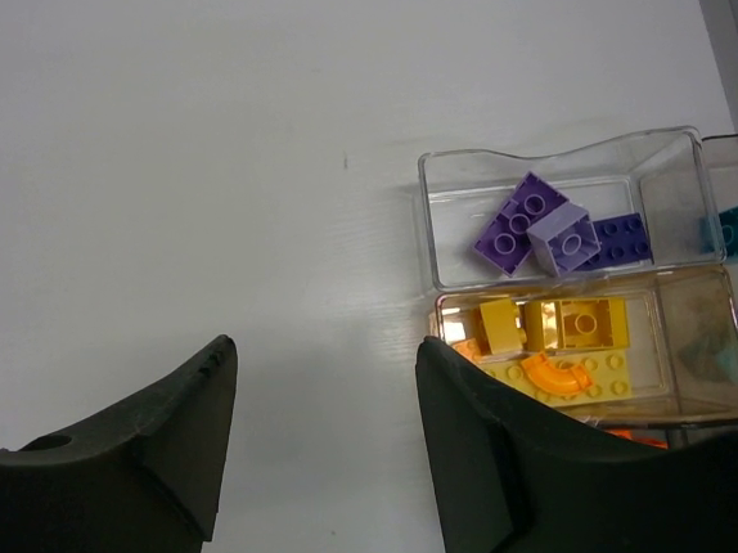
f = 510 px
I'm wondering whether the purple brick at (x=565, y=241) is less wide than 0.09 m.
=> yes
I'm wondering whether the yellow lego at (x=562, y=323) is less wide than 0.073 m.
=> yes
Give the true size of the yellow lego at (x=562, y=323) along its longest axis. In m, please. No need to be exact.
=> 0.06 m
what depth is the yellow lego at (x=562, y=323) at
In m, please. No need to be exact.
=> 0.31 m
